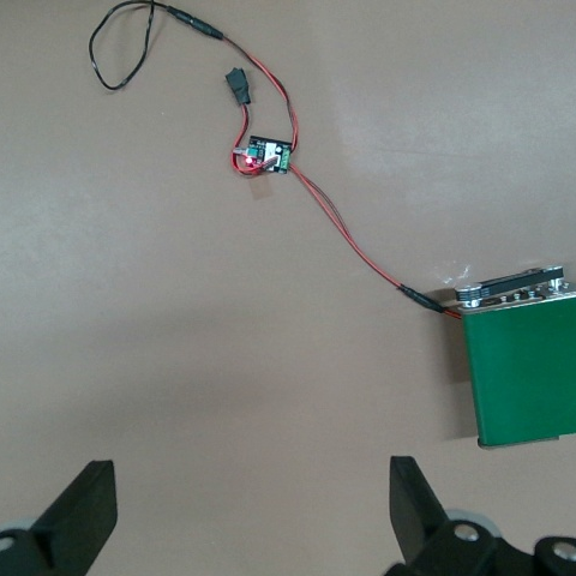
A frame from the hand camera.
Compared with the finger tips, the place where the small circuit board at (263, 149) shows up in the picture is higher.
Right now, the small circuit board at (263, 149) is 43 centimetres from the gripper tips.
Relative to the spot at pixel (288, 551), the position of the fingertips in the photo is higher.
